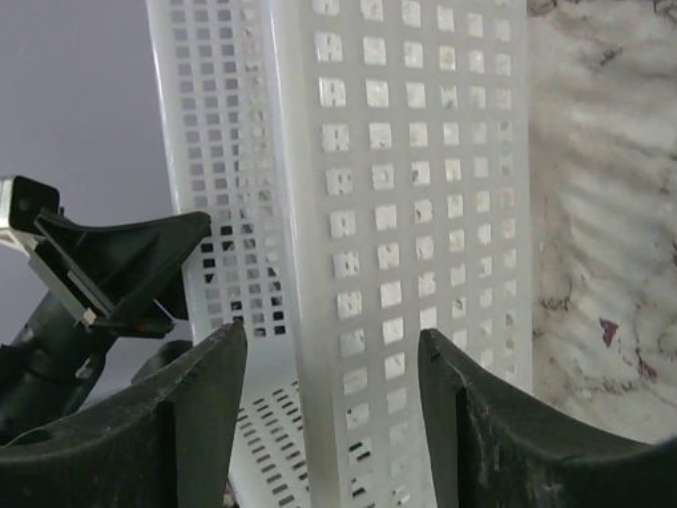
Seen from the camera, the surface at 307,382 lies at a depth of 14.2 centimeters.
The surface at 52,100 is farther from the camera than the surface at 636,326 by 41.5 centimeters.
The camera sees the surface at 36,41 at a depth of 54.1 centimeters.
